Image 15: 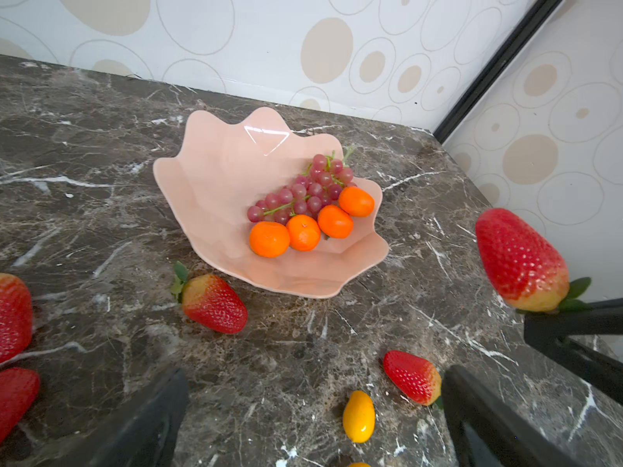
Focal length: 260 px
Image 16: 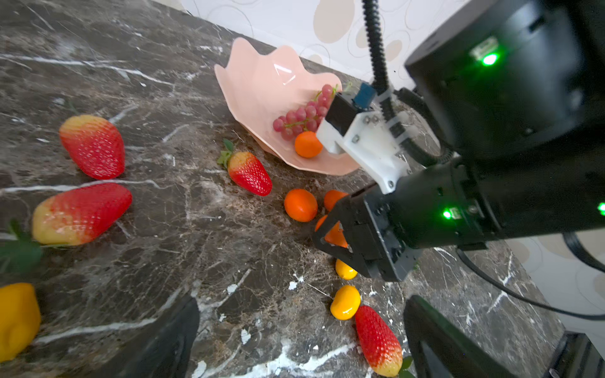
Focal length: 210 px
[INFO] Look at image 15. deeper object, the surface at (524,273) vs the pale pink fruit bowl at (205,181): The pale pink fruit bowl at (205,181).
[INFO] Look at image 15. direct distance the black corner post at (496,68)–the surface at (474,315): 58 centimeters.
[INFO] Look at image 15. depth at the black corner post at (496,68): 62 centimeters.
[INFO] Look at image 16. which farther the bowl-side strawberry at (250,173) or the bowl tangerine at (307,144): The bowl tangerine.
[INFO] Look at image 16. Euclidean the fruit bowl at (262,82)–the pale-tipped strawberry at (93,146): 24 centimeters.
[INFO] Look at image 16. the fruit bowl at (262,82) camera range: 35 centimeters.
